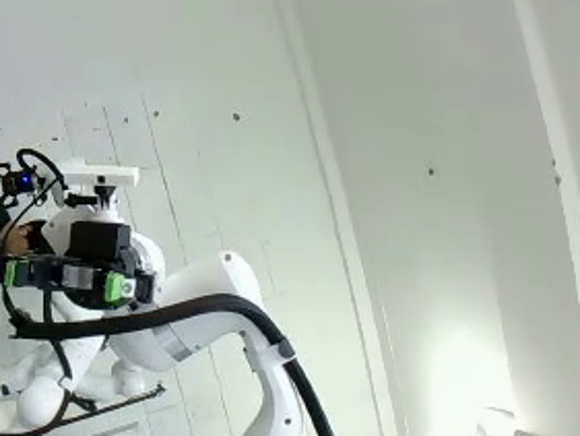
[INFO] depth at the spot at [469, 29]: 93.0 inches
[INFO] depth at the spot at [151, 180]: 137.8 inches
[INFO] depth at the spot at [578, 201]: 82.8 inches
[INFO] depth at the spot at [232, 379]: 137.8 inches
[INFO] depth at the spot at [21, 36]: 129.7 inches
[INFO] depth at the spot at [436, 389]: 126.0 inches
